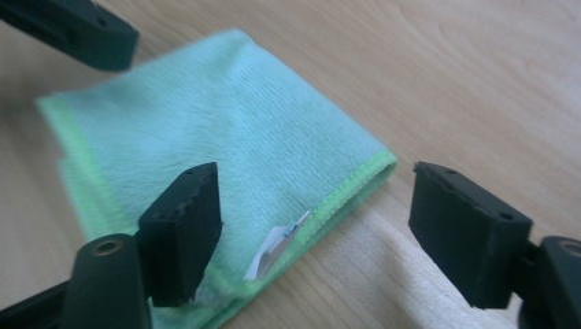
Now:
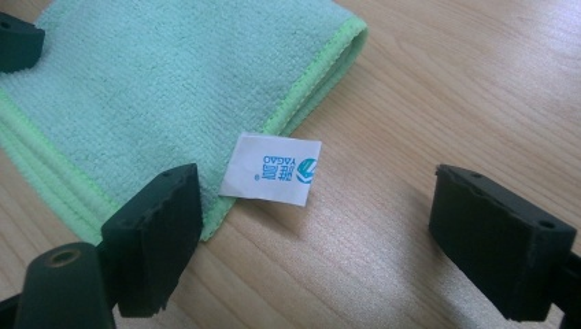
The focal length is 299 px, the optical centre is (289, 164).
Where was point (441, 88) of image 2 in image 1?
[571, 107]
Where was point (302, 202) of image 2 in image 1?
hidden
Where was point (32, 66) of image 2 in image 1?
moved
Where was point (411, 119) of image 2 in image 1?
[542, 132]
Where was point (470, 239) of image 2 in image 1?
on the gripper
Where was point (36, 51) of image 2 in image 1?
moved
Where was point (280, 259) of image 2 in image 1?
hidden
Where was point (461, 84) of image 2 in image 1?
out of view
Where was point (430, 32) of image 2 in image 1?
[559, 59]
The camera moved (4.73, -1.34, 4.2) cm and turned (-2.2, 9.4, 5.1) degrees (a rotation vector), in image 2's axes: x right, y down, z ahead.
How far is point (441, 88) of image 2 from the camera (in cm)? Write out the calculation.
Match in image 1: (571, 107)
Lens distortion: small
Without the rotation = (571, 107) rotated by (2.2, -9.4, -5.1) degrees = (486, 83)
Disparity in x = 486 - 441 = 45 px
Pixels from centre = 486 - 289 = 197 px
Depth = (focal length * move right - pixels from centre * move ahead) / disparity = (299 * 4.73 - 197 * 4.2) / 45 = (1414.27 - 827.4) / 45 = 586.87 / 45 = 13.0 cm
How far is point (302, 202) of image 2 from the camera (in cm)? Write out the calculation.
Match in image 1: hidden, so can't triangulate
Depth ~ 8.4 cm
